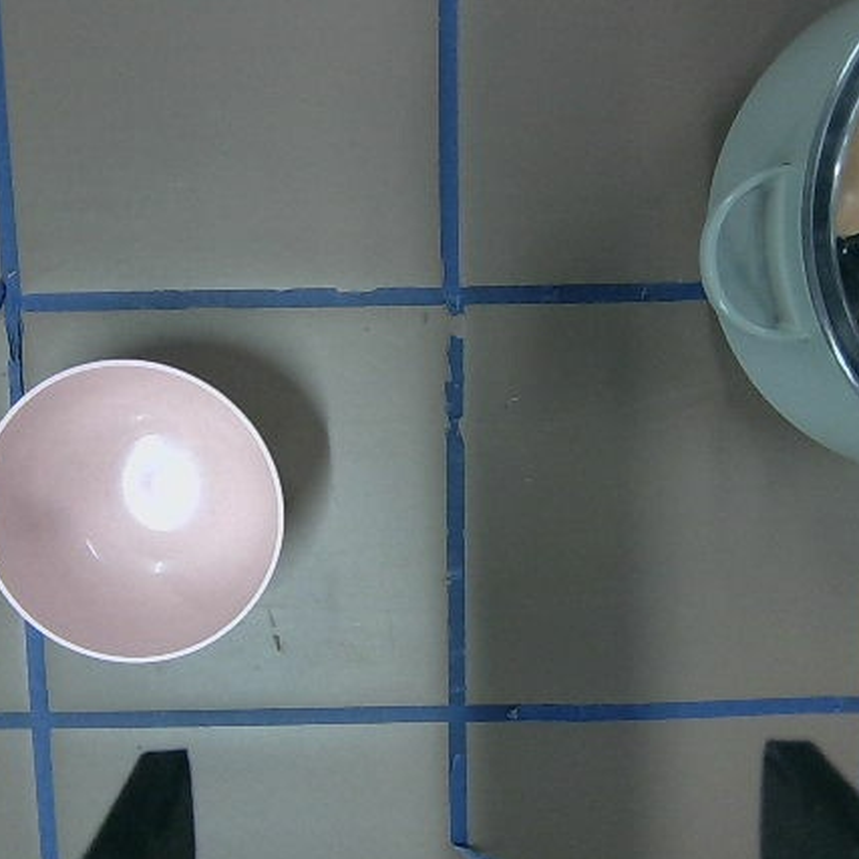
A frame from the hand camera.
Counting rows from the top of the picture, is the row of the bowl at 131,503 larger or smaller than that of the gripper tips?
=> smaller
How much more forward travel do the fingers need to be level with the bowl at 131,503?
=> 13.8 inches
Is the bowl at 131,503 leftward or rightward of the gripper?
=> left
